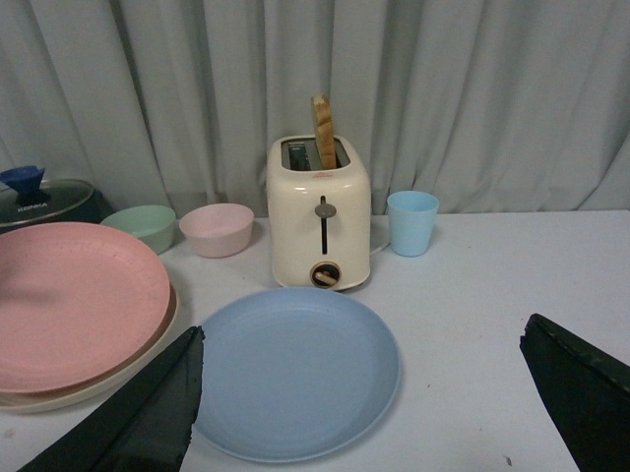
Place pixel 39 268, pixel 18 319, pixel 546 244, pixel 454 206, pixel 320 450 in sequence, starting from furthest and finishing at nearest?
pixel 454 206
pixel 546 244
pixel 39 268
pixel 18 319
pixel 320 450

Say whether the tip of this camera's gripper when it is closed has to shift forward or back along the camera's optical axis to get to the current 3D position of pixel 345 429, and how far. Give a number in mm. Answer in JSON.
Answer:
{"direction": "forward", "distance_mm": 251}

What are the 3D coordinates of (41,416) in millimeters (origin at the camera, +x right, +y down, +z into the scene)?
(-268, 172, 379)

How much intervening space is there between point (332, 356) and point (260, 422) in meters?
0.105

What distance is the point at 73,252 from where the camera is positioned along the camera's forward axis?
1.677ft

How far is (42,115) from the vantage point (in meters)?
0.610

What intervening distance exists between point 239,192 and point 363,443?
0.470m

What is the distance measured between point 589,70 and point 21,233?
826 mm

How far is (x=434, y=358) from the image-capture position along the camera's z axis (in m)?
0.433

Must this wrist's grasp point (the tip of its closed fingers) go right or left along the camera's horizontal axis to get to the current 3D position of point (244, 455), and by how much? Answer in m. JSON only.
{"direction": "left", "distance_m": 0.067}

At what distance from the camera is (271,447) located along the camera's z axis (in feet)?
1.113

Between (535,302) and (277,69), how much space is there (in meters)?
0.486

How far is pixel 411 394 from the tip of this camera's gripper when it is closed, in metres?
0.332

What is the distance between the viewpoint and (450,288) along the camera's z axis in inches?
21.36

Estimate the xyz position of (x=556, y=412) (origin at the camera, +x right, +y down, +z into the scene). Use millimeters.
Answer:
(53, 38, 86)

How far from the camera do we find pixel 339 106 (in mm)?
600

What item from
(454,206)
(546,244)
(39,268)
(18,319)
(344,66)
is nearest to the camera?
(18,319)

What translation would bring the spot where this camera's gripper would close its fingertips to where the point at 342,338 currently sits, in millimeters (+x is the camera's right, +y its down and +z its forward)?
(22, 90, 350)

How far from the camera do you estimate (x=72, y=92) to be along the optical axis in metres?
0.583

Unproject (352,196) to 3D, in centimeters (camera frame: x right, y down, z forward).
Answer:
(4.4, -5.3, 46.8)

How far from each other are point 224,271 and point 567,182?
618mm

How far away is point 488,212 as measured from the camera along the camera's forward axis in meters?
0.737

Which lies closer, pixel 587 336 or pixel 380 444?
pixel 380 444

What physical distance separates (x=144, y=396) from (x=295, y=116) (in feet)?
1.935

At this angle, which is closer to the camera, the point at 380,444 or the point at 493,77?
the point at 380,444

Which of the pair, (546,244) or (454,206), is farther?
(454,206)

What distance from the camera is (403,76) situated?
594 millimetres
